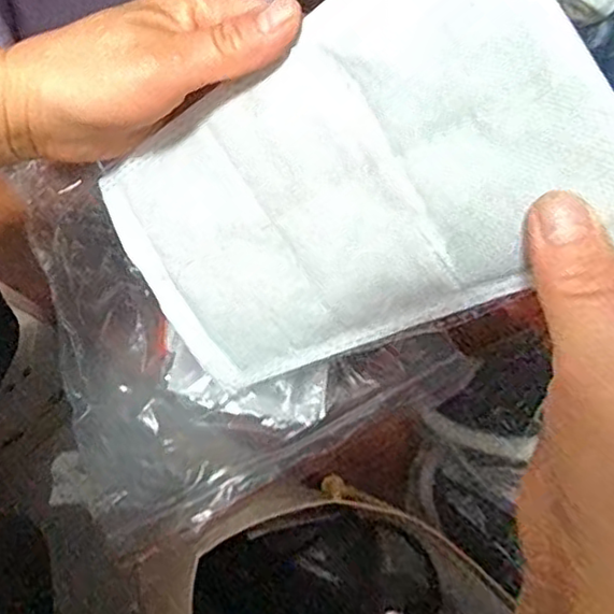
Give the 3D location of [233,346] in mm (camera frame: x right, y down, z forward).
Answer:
(-33, 17, 307)

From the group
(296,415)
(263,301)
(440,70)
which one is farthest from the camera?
(296,415)

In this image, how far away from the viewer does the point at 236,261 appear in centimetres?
28.3

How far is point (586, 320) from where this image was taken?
0.669 ft

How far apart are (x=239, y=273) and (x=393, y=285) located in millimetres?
62

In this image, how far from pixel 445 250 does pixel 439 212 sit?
0.014 metres

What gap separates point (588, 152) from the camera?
0.686 ft

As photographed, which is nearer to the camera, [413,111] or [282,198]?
[413,111]

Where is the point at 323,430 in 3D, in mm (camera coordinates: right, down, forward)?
(9, 94, 573)

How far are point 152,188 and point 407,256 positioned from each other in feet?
0.354

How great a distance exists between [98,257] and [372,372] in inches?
9.89

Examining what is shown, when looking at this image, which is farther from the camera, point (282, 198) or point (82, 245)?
point (82, 245)

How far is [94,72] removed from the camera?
0.720ft

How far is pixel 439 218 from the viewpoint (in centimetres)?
24.4

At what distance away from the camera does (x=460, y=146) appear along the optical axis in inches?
8.89

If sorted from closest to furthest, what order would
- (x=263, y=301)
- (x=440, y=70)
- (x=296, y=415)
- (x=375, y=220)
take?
1. (x=440, y=70)
2. (x=375, y=220)
3. (x=263, y=301)
4. (x=296, y=415)

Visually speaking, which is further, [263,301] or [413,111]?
[263,301]

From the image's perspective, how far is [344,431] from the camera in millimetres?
565

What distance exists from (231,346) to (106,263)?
322 mm

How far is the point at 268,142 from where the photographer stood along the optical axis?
0.841 feet

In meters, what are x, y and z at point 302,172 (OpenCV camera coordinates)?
(-0.002, -0.050, 0.257)

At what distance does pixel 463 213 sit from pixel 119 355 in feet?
1.312

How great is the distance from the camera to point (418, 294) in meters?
0.263
